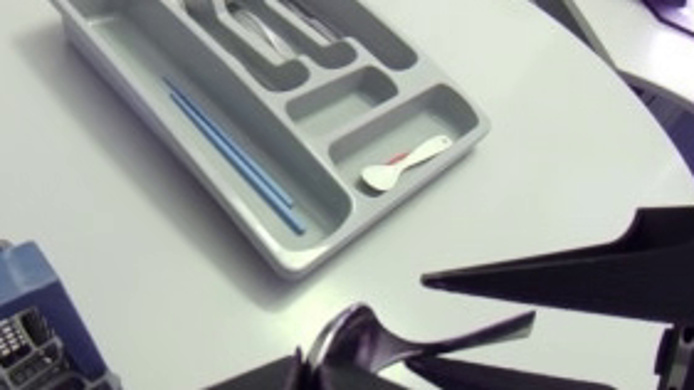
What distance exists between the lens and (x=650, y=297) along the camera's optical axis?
0.120 metres

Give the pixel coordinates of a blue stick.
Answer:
[235,161]

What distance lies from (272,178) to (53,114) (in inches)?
7.78

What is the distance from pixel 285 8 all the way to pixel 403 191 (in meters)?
0.275

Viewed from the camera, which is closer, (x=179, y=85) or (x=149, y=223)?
(x=149, y=223)

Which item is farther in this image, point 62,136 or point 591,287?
point 62,136

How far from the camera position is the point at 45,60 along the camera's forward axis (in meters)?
0.459

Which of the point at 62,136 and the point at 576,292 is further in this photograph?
the point at 62,136

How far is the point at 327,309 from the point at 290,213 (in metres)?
0.081

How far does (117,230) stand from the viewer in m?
0.380

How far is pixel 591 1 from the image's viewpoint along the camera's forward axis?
980 mm

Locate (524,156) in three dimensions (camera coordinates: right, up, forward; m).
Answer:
(0.192, 0.042, 0.582)

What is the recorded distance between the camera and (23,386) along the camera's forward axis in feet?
0.609

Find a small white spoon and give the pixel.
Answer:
(391, 171)

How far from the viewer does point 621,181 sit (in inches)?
24.44

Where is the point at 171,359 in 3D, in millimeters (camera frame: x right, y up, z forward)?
(-112, -105, 336)

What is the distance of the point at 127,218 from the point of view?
388mm

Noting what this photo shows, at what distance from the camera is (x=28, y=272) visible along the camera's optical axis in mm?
133

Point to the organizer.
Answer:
(107, 28)

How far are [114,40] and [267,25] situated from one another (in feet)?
0.528
